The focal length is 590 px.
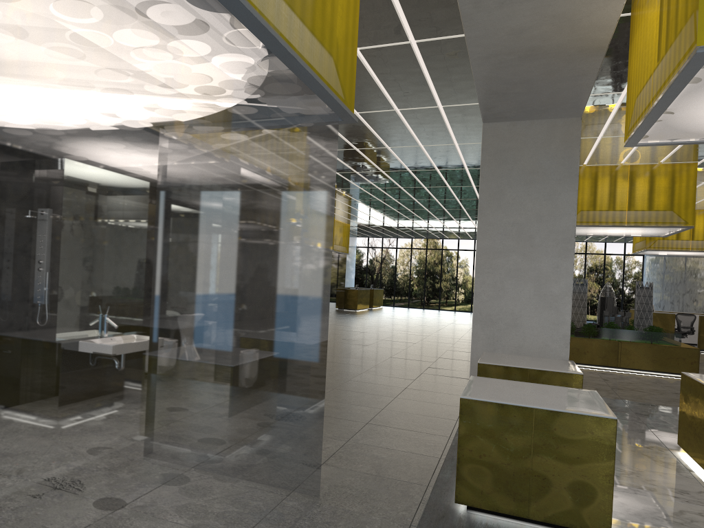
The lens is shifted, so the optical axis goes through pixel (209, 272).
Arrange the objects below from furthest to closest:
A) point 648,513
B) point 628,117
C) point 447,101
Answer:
point 447,101, point 628,117, point 648,513

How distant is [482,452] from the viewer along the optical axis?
5.67 metres

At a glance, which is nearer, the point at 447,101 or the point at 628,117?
the point at 628,117

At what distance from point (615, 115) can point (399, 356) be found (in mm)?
8329

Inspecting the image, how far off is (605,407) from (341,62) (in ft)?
13.6

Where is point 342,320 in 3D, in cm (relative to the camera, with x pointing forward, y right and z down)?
(3127, 706, 251)

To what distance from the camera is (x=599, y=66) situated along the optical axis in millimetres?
8097

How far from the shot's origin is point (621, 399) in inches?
488

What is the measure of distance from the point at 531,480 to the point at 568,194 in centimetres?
702

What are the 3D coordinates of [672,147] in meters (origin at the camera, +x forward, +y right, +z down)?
(14.45, 11.42, -3.09)

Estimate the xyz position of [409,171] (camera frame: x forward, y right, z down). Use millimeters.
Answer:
(19598, 6692, -3387)

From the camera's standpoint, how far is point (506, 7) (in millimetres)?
6542

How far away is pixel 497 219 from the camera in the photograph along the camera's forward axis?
1111cm

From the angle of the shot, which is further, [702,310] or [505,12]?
[702,310]

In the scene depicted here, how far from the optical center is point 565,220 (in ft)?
34.8

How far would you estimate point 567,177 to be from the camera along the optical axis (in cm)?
1059

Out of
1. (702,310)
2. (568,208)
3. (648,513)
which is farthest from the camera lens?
(702,310)

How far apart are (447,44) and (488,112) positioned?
2.18 meters

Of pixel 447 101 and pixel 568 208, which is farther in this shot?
pixel 447 101

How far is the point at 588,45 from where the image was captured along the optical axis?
7.41 m

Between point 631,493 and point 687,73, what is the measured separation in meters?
4.55

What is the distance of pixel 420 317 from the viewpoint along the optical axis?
1471 inches

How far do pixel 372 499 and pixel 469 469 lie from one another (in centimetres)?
101
